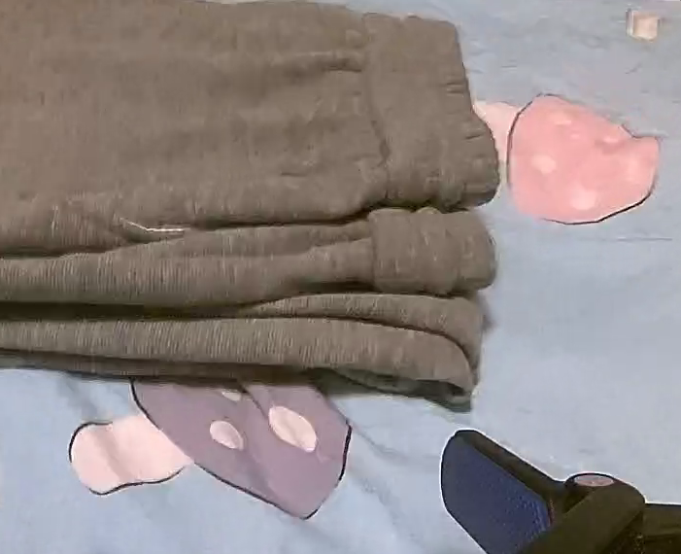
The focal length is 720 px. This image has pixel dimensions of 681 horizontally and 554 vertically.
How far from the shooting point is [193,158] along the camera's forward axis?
307mm

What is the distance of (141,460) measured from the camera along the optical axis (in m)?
0.25

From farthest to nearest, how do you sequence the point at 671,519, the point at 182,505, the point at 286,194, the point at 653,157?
the point at 653,157, the point at 286,194, the point at 182,505, the point at 671,519

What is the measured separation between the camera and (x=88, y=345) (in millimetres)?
261

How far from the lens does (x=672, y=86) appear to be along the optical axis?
1.751ft

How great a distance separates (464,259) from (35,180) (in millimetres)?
186

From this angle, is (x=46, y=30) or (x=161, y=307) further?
(x=46, y=30)

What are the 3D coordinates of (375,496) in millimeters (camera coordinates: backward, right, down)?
(-252, 14, 78)

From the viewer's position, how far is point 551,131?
17.68 inches

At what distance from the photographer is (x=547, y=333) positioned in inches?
12.71

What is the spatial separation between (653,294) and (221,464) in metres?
0.24

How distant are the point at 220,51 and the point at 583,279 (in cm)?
22.3

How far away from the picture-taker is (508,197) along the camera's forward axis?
15.52 inches

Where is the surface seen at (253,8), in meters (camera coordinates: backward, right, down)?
(-0.388, -0.046, -0.152)

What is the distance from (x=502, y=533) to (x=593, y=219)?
307mm

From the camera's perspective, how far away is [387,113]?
31.8cm

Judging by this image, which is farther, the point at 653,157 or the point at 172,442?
the point at 653,157

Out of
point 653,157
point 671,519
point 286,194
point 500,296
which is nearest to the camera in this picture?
point 671,519

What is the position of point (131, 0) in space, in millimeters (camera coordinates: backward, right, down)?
(-402, -122, -169)

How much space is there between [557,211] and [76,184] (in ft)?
0.84

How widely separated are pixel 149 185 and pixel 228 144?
4.3 cm

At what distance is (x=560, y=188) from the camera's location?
0.41 m

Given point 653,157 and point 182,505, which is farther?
point 653,157
